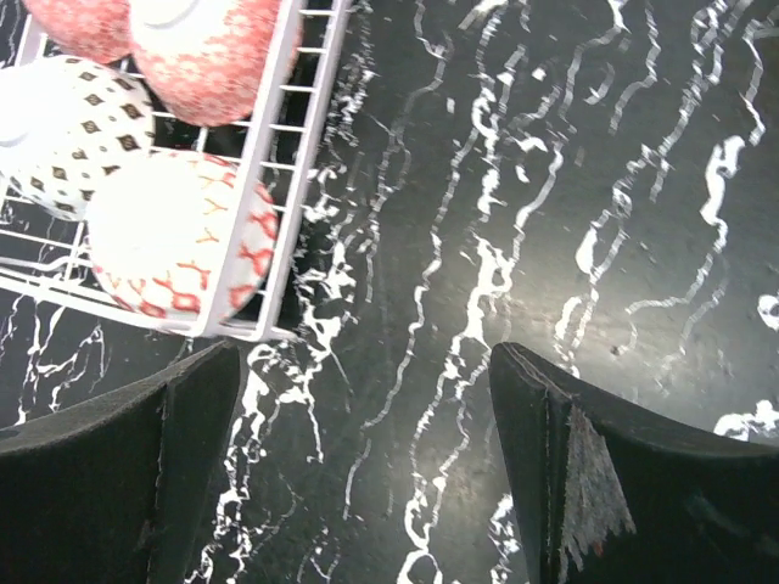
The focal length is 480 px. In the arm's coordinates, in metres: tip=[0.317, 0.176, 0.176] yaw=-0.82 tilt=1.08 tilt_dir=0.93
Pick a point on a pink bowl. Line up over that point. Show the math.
Pink bowl: at (90, 29)
Where the gripper would land: (450, 363)
Gap right in the image ≈ -0.224 m
Gap up in the image ≈ 0.224 m
Image right, in the arm's axes = (cos(yaw), sin(yaw)) = (cos(-0.82), sin(-0.82)) = (0.682, -0.731)
Image up, in the arm's axes = (-sin(yaw), cos(yaw)) = (0.731, 0.682)
Move = gap right × image right + gap up × image up = -0.224 × (0.682, -0.731) + 0.224 × (0.731, 0.682) = (0.011, 0.317) m
New position = tip + move = (0.317, 0.176) + (0.011, 0.317) = (0.328, 0.493) m
Length of the move = √(0.011² + 0.317²) = 0.317 m
Lined up before the move (within 0.02 m)? 0.317 ≥ 0.02, so no
